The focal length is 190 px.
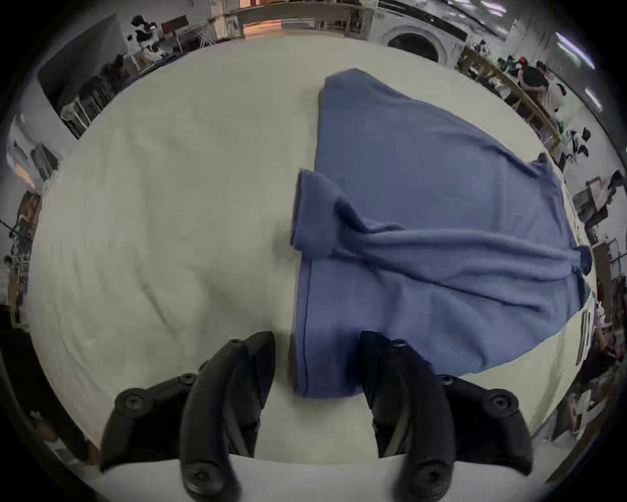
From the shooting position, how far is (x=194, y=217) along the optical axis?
0.409ft

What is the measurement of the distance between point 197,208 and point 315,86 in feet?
0.713

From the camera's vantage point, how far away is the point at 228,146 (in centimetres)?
14.0

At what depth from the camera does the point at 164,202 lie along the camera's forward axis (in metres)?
0.121

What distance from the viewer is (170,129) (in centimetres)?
14.8

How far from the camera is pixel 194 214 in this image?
12.5 centimetres

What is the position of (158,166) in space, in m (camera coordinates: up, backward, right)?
(0.086, -0.131, -0.156)

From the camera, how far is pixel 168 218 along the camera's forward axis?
0.119 metres

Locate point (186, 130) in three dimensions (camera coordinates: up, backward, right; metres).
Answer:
(0.136, -0.147, -0.143)

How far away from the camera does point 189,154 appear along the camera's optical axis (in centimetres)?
13.6

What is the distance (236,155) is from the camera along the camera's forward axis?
14.0 cm

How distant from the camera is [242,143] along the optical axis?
0.144 metres

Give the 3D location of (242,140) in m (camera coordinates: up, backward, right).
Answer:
(0.102, -0.144, -0.066)
